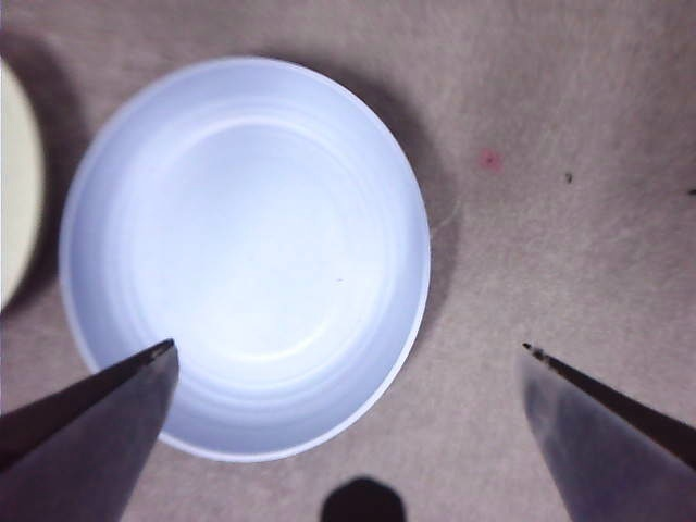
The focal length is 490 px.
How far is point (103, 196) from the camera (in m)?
0.27
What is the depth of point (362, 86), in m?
0.26
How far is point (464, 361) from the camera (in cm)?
24.9
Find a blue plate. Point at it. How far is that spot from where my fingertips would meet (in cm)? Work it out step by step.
Where the fingertips would meet: at (356, 354), depth: about 13.4 cm
Blue plate: at (245, 256), depth: about 27.4 cm
Ahead = object depth - fingertip depth = 27.4 - 13.4 = 14.0 cm
Right of the fingertips: about -6.2 cm
Down from the fingertips: about -2.8 cm
Distance = sqrt(ahead^2 + right^2 + down^2) = sqrt(14.0^2 + (-6.2)^2 + (-2.8)^2) = 15.6 cm
